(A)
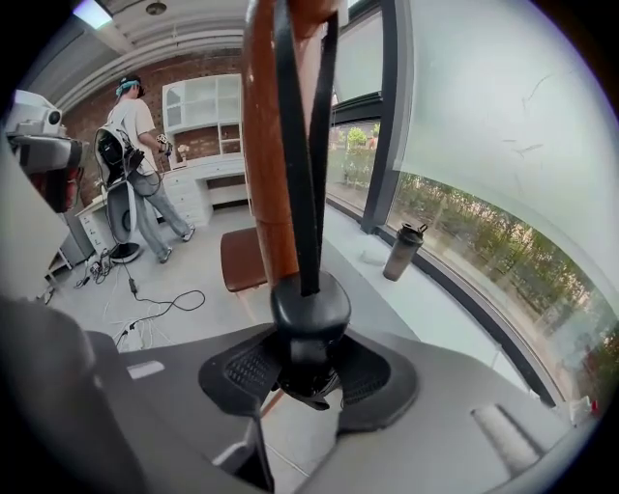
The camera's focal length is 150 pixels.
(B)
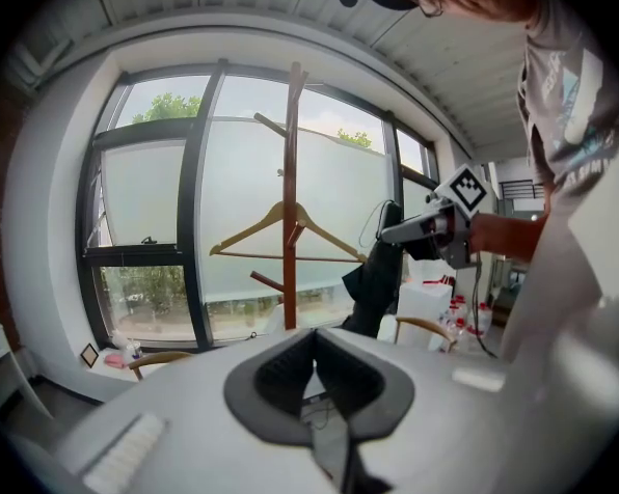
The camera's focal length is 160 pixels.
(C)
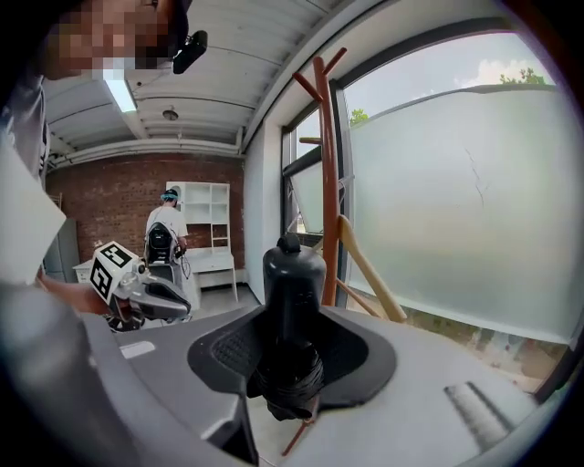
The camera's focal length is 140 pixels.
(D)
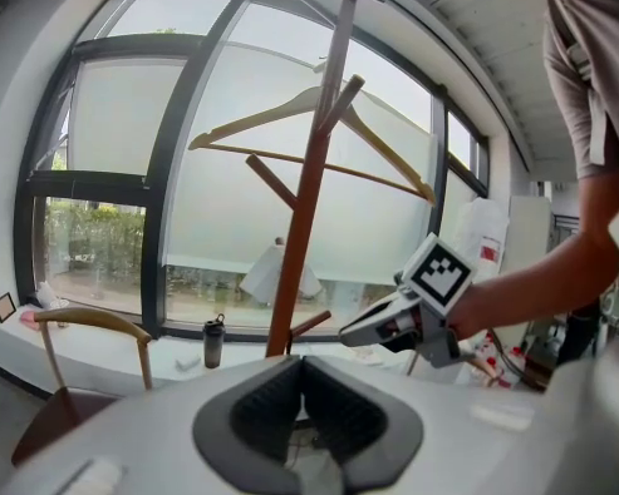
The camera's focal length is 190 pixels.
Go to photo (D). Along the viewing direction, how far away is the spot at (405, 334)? I'd say 25.0 centimeters.
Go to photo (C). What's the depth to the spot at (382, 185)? I'd say 76.5 centimeters.
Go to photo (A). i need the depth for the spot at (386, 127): I'd say 49.1 centimeters.
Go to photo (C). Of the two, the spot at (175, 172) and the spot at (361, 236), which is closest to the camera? Looks like the spot at (361, 236).
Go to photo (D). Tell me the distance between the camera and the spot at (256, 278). 30.5 centimeters.
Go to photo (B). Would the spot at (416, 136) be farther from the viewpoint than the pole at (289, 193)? yes
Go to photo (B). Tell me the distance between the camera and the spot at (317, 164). Looks like 112.5 centimeters.
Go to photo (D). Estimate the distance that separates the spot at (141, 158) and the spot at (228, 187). approx 44.9 centimeters
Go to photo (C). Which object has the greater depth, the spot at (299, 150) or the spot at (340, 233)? The spot at (299, 150) is farther.
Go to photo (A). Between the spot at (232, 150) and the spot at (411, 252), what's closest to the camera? Pretty sure it's the spot at (411, 252).
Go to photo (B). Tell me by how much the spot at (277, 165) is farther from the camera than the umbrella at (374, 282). Roughly 77.3 centimeters.
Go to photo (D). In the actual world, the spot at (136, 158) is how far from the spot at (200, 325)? Close to 89.2 centimeters.
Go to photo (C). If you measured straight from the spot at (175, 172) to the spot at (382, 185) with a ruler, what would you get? About 297.0 centimeters apart.
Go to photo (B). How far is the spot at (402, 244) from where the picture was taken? Estimated at 25.6 centimeters.
